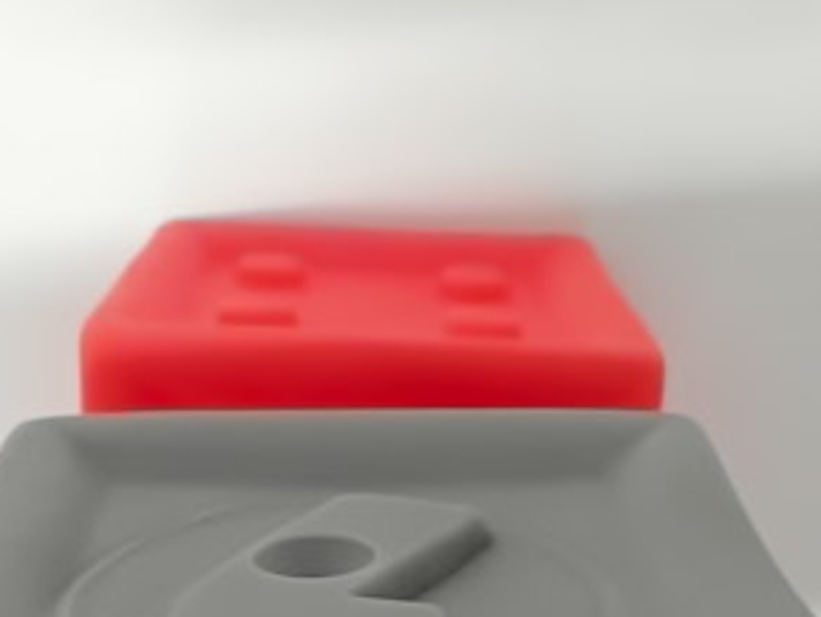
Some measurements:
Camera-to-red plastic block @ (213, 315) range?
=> Close to 0.140 m.
